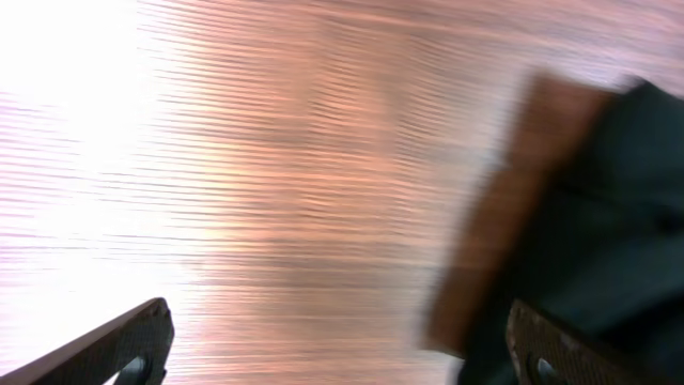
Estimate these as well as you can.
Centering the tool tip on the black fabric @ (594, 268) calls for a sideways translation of 12.3 cm to the right.
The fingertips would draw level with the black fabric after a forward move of 6.3 cm.
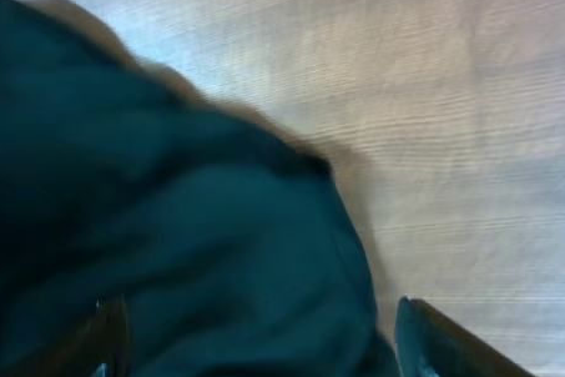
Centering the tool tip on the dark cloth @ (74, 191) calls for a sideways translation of 14.5 cm to the left.
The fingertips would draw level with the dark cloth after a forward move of 18.6 cm.
